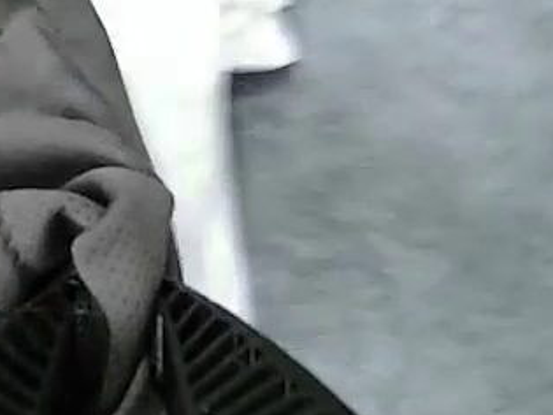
Question: So how far away from us is point (264, 36) in this picture, in cm?
Answer: 25.7 cm.

Question: So how far away from us is point (495, 287) in this picture, in cm?
Answer: 25.9 cm.

Question: So how far away from us is point (209, 408) in this picture, in cm?
Answer: 10.0 cm.

